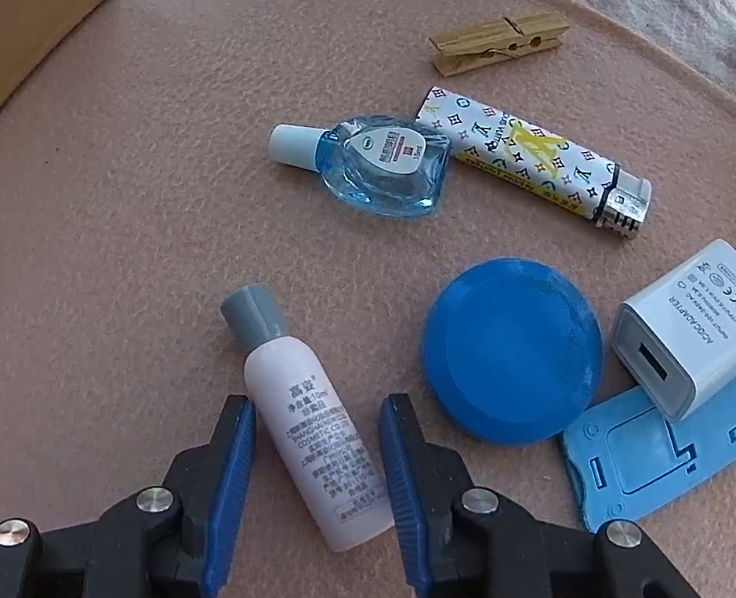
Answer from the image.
Input: What's the z-distance of the spot at (484, 393) from the camera? Give it in cm.
Output: 11.8 cm.
Input: Is the spot at (549, 219) less than 6 cm away from where the picture was taken?
Output: No.
Input: What's the distance from my viewpoint to the spot at (429, 277)? Give it in cm.
Output: 14.1 cm.
Input: Could you figure out which of the spot at (357, 255) and the spot at (445, 350) is farther away?
Output: The spot at (357, 255).
